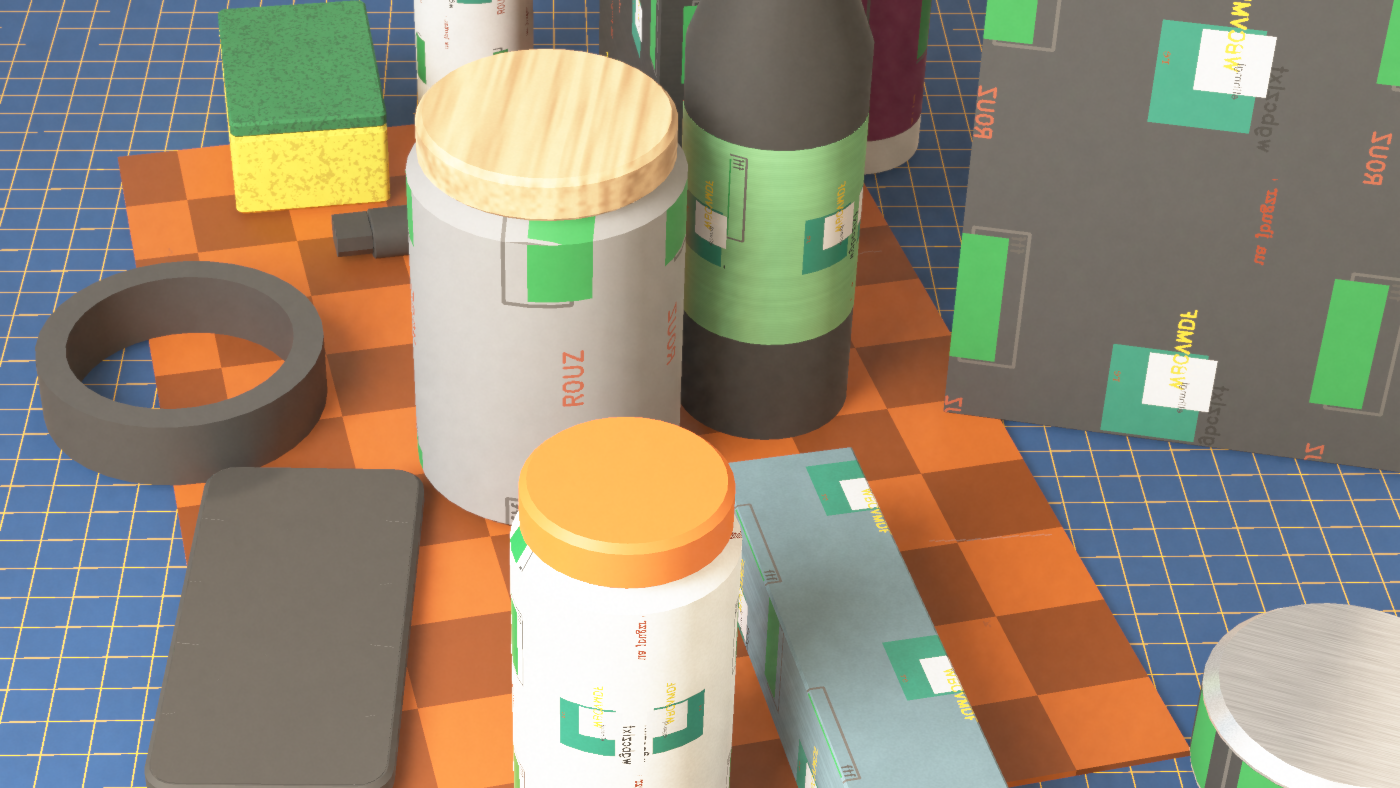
Operator: If I'm looking through this camera, how far away is the phone at pixel (291, 632)? Reply in plain English.
Robot: Depth: 31.7 in.
Operator: Is the sponge at pixel (304, 107) nearer to the camera than the jar at pixel (624, 609), or the other way round? Reply in plain English.
Robot: The jar is closer to the camera.
Operator: How far is point (838, 82) from me, looking through this camera? Reply in plain English.
Robot: It's 32.5 in away.
Operator: Estimate the camera's range to point (46, 15). Reply in plain English.
Robot: Its depth is about 44.3 in.
